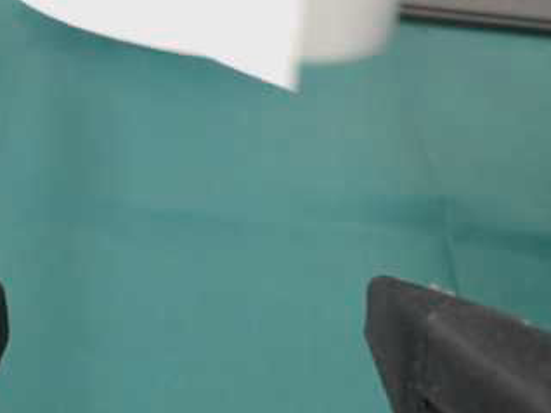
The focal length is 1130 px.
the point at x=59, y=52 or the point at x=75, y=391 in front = the point at x=75, y=391
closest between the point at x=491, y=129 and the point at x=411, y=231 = the point at x=411, y=231
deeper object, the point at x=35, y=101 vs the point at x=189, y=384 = the point at x=35, y=101
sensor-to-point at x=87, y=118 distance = 59.3 centimetres
